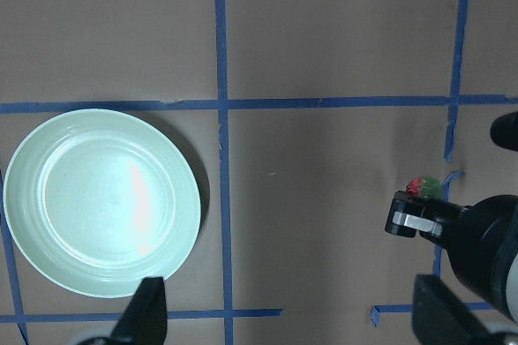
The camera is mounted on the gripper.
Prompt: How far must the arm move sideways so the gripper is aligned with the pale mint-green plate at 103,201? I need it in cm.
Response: 18.4 left

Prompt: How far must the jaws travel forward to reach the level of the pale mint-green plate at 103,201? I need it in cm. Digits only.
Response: 27.7

